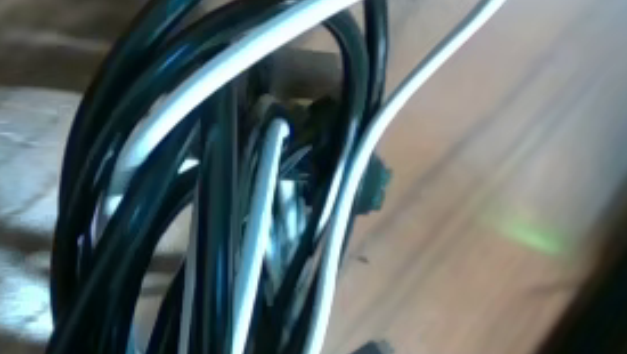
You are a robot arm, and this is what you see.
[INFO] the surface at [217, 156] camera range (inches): 3.4
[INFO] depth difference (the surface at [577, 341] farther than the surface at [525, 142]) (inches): 3.1
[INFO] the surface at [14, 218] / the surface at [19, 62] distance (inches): 1.1
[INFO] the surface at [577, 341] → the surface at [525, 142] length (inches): 4.8
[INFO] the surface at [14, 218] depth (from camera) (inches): 4.8
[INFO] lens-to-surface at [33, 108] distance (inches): 4.7
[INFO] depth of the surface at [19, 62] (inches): 4.5
